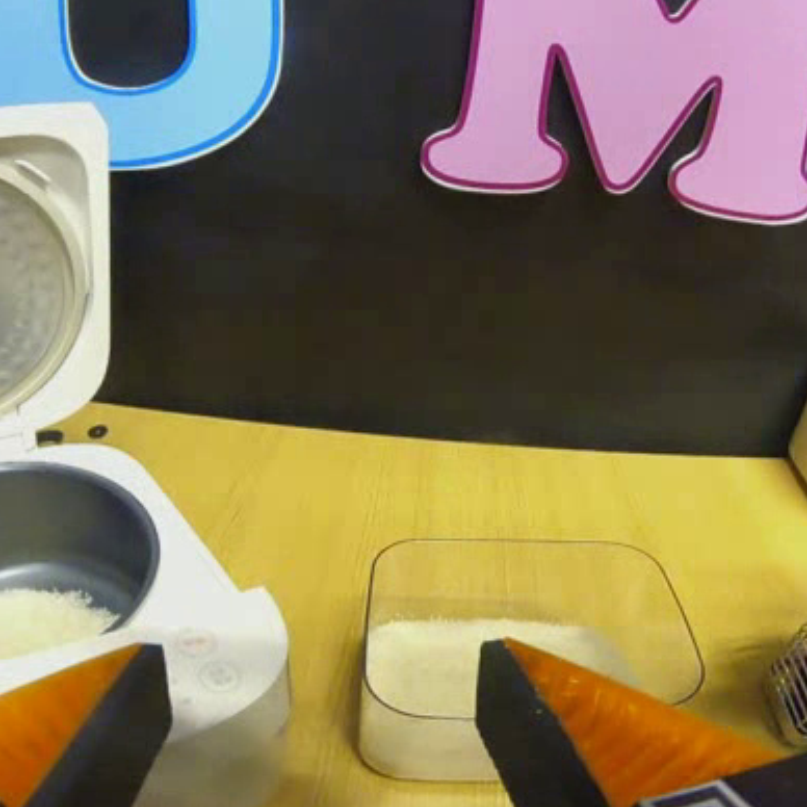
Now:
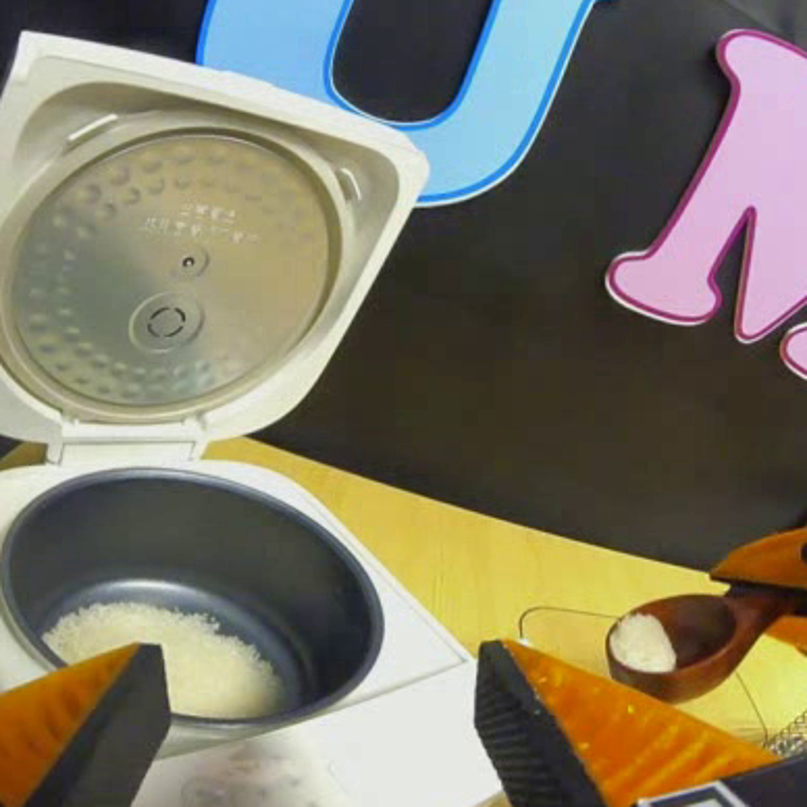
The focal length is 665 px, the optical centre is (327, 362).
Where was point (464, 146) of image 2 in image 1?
[216, 86]
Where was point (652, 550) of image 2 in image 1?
[644, 442]
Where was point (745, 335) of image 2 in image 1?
[617, 185]
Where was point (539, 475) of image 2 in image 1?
[463, 391]
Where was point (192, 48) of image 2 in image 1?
out of view
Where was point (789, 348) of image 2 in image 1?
[680, 187]
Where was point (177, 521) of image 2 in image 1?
[14, 510]
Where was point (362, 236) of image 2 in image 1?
[74, 210]
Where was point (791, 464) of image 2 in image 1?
[767, 316]
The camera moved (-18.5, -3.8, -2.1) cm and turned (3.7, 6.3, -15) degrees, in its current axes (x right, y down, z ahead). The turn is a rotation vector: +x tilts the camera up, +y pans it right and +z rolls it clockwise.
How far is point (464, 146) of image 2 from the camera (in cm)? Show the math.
Same point in image 1: (216, 86)
Lens distortion: too large to triangulate
Estimated depth ≈ 50.2 cm
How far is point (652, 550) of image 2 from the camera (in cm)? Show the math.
Same point in image 1: (644, 442)
Lens distortion: too large to triangulate
Estimated depth ≈ 73.0 cm
